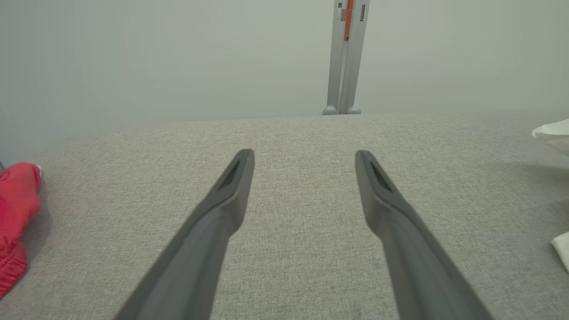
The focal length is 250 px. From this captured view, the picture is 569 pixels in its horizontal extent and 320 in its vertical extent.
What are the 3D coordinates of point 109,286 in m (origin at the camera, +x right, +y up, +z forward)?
(-0.124, -0.089, 0.185)

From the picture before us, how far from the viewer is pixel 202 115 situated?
69.6 cm

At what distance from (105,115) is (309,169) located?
661 millimetres

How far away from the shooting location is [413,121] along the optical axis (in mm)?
373

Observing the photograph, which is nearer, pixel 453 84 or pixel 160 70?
pixel 160 70

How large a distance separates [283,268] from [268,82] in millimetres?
543

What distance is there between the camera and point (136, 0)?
1.722 ft

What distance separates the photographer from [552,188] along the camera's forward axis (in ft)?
0.794

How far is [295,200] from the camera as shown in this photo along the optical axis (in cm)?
24.0

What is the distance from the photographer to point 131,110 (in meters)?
0.674

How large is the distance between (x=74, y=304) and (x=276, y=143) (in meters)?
0.232

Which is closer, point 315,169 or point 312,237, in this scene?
point 312,237

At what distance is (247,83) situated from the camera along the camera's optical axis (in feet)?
2.133

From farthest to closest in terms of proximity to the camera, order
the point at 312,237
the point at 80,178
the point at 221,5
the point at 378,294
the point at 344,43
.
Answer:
the point at 344,43 → the point at 221,5 → the point at 80,178 → the point at 312,237 → the point at 378,294

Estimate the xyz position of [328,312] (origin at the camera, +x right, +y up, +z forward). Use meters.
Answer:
(0.029, -0.098, 0.166)

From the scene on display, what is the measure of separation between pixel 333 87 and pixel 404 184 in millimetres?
473

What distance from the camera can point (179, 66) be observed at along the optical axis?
0.615 m

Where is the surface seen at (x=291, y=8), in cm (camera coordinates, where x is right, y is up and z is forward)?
(1.7, 34.5, 55.0)

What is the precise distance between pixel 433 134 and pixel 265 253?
278 millimetres

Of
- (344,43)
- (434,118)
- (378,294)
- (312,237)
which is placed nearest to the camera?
(378,294)

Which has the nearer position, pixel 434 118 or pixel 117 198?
pixel 117 198

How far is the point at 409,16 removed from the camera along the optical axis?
0.561m

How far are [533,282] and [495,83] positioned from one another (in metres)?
0.731
